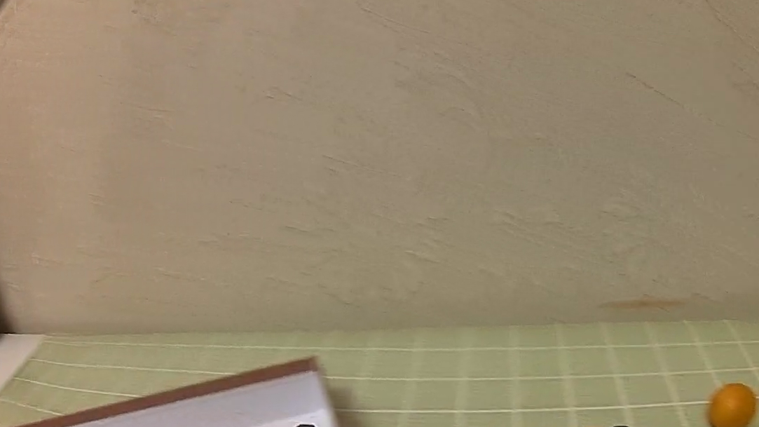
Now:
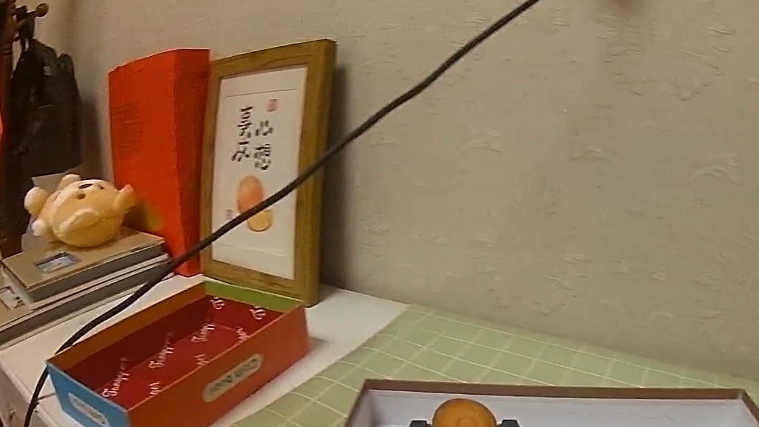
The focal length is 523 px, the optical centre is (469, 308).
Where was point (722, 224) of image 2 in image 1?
[292, 150]
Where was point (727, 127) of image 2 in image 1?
[268, 34]
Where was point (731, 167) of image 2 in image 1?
[283, 78]
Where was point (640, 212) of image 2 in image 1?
[201, 167]
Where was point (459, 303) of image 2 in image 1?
[90, 320]
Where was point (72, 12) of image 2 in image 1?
out of view
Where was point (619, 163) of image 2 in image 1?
[168, 119]
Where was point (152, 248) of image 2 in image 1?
out of view
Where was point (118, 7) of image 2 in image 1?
out of view
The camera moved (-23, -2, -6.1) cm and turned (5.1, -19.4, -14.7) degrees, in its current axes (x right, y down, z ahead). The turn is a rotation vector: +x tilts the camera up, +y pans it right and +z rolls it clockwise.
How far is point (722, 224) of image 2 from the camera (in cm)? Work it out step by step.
In image 1: (292, 150)
Lens distortion: too large to triangulate
Depth ≈ 48.1 cm
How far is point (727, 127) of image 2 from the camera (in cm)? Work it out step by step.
In image 1: (268, 34)
Lens distortion: too large to triangulate
Depth ≈ 44.5 cm
